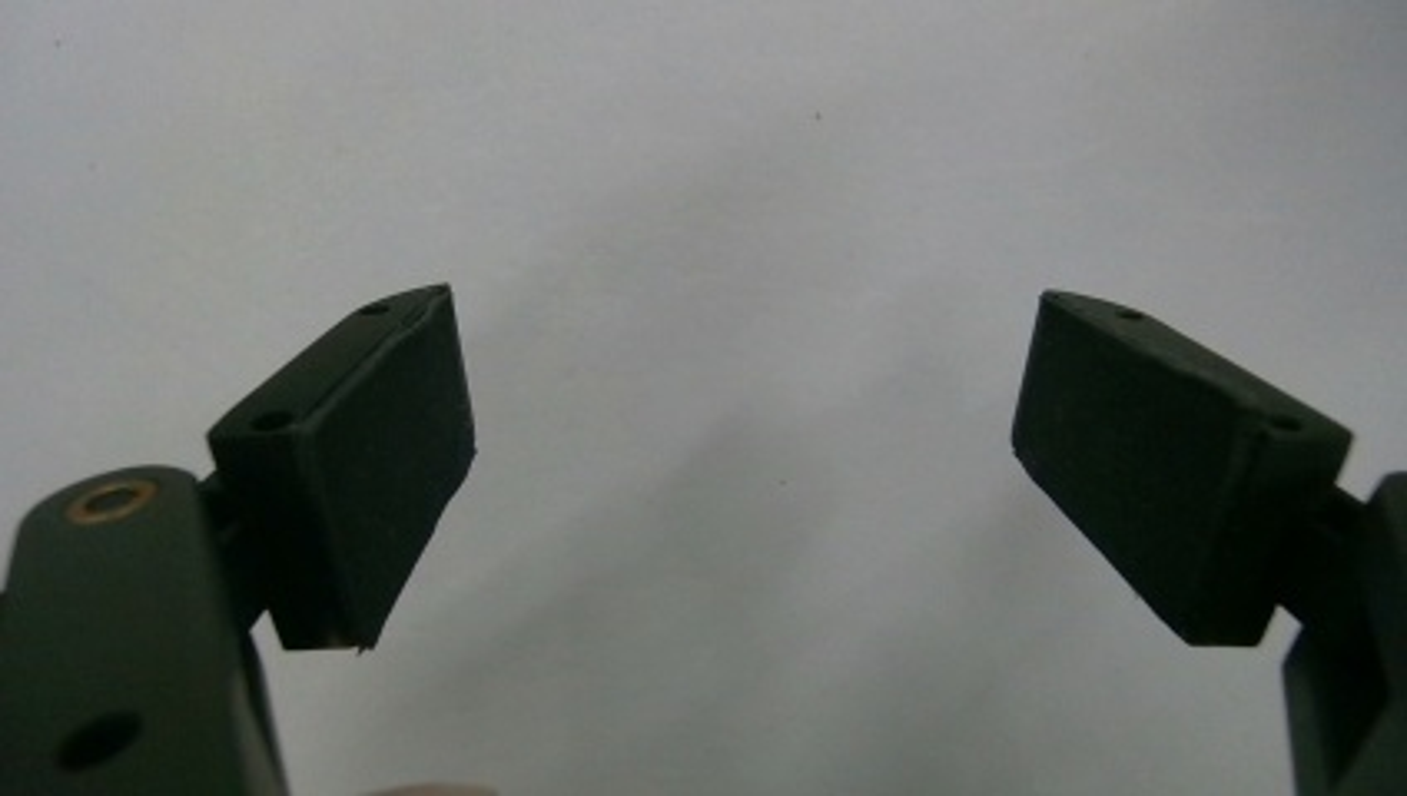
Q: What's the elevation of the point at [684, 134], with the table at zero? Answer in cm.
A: 0.0 cm
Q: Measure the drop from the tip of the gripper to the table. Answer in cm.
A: 3.5 cm
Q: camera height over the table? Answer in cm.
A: 13.4 cm
